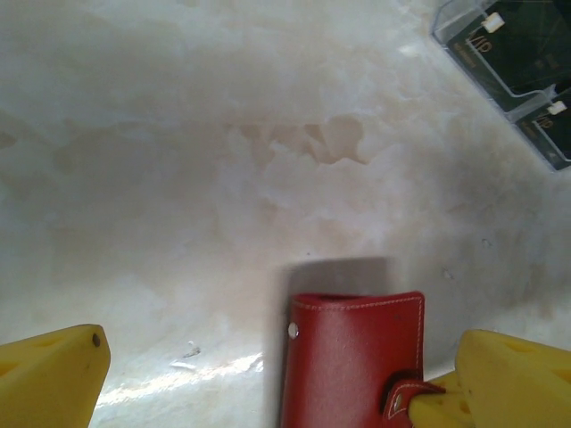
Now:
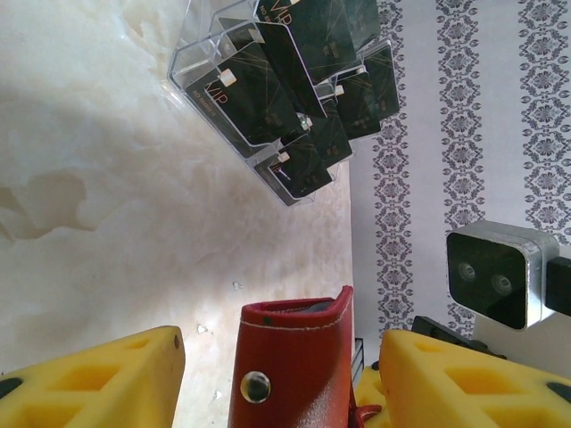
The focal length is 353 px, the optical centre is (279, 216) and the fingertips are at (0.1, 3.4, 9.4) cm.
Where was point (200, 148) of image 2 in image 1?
[457, 101]
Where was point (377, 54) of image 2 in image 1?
out of view
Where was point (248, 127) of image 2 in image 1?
[513, 76]
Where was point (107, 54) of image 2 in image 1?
[383, 21]
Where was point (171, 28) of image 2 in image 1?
out of view
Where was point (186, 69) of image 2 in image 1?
[448, 23]
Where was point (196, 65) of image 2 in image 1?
[460, 16]
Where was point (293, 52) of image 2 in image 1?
out of view
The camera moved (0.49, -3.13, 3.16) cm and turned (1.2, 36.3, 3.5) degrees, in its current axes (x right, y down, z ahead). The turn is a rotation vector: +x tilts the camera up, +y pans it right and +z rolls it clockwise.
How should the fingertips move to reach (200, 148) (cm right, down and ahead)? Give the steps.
Same point in image 1: (457, 101)
Lens distortion: small
With the camera's turn undone = (457, 101) rotated by (-1.2, -36.3, -3.5) degrees = (213, 116)
Parallax in y = 116 − 148 = -32 px
Pixels from centre = 116 − 216 = -100 px
Depth = (focal length × move down − pixels from centre × move ahead) / parallax = (353 × (-3.13) − (-100) × 3.16) / (-32) = (-1104.89 − (-316)) / (-32) = -788.89 / (-32) = 24.7 cm
Right of the camera = (x − centre x) × depth / focal length = (200 − 279) × 24.7 / 353 = -5.5 cm
Down from the camera = (y − centre y) × depth / focal length = (148 − 216) × 24.7 / 353 = -4.8 cm
Offset = (right, down, depth) − fingertips = (-5.5, -4.8, 24.7) − (0.1, 3.4, 9.4) = (-5.6, -8.2, 15.3) cm
Is that point where the fingertips would close? no
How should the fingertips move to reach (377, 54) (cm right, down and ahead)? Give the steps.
Same point in image 1: out of view, so can't triangulate
Estimated depth ≈ 28.9 cm
Right of the camera ≈ 8.1 cm
Down from the camera ≈ -13.4 cm
Offset = (right, down, depth) − fingertips = (8.1, -13.4, 28.9) − (0.1, 3.4, 9.4) = (8.0, -16.8, 19.5) cm
Is that point where the fingertips would close? no
